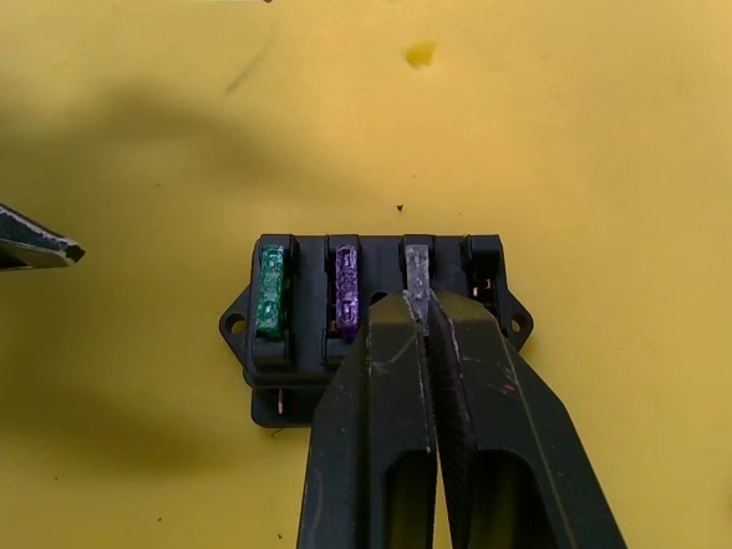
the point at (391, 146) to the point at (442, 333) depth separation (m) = 0.081
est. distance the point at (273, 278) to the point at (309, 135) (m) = 0.062
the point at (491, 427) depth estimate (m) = 0.061
